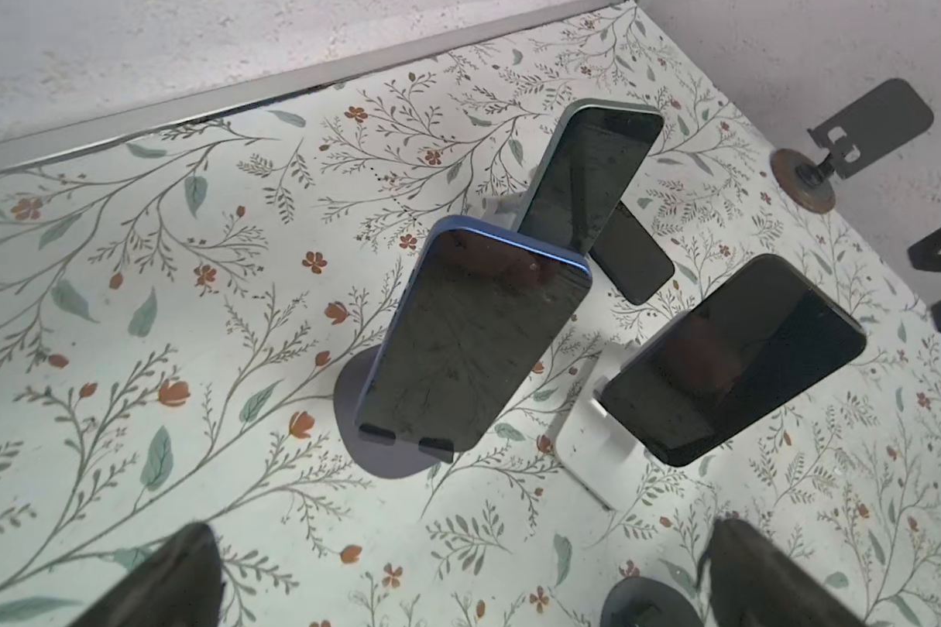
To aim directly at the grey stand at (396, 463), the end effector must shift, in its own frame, down.
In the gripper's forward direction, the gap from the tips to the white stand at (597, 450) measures 0.211 m.
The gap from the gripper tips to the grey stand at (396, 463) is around 0.247 m.
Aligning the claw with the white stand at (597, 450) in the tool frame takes 0.092 m right and 0.196 m down.
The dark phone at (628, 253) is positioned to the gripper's right.
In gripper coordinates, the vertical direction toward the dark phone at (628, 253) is down.
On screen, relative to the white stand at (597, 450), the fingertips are lower.
